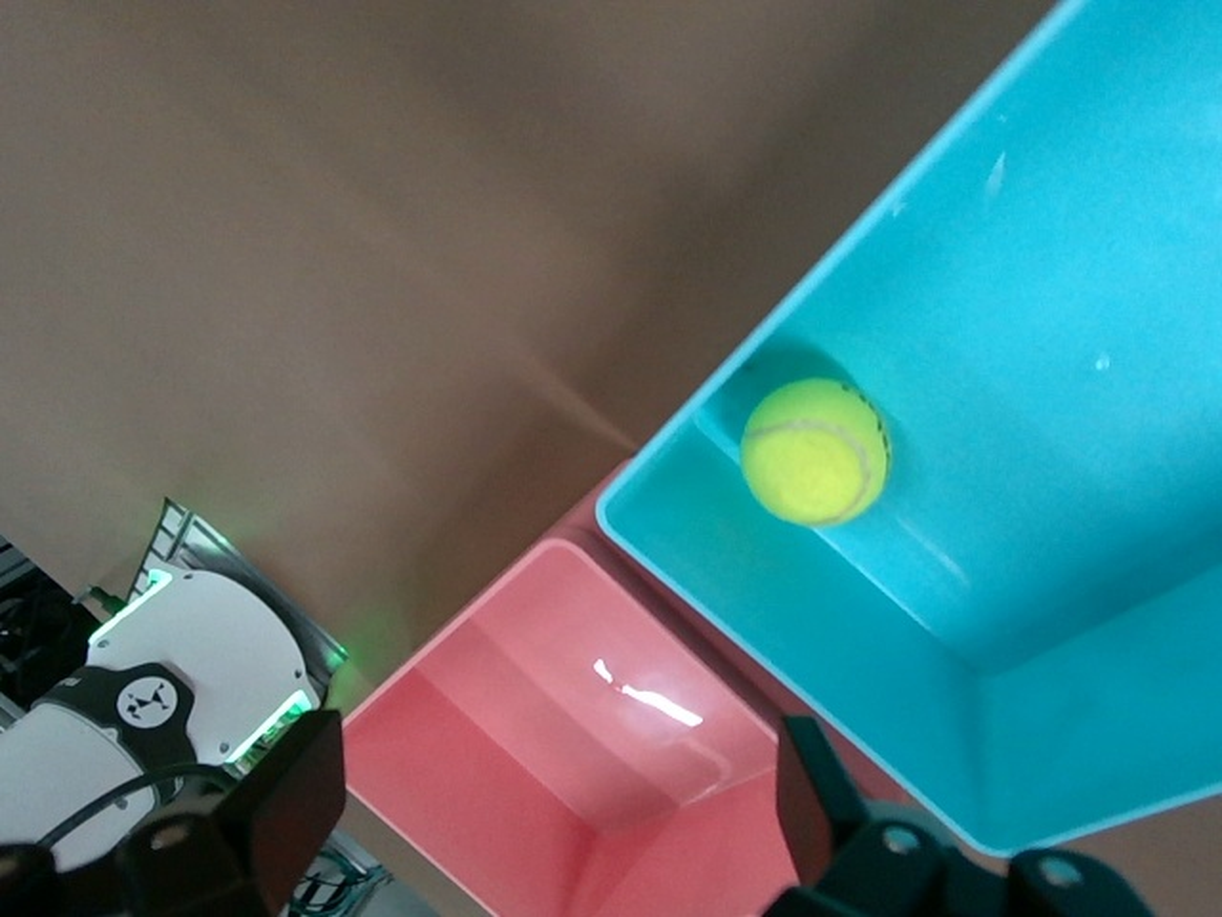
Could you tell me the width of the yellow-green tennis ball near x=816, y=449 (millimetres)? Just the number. 64
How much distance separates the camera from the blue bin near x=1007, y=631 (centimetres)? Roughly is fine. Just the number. 37
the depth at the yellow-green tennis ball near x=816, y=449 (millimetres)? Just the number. 313
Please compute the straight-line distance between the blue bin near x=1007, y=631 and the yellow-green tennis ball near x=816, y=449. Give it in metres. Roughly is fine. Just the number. 0.16
